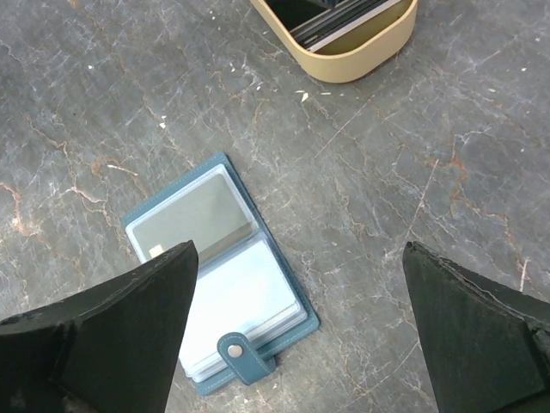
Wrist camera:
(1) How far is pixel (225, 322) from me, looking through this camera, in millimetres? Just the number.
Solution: 266
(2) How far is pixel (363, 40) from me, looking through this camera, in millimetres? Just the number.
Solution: 279
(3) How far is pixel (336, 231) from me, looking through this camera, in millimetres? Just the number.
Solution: 273
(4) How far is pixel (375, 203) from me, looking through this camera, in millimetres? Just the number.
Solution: 269
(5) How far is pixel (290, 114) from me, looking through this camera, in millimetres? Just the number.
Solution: 304
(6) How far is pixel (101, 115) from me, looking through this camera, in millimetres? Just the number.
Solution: 359
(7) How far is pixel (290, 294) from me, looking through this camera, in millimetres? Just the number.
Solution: 257
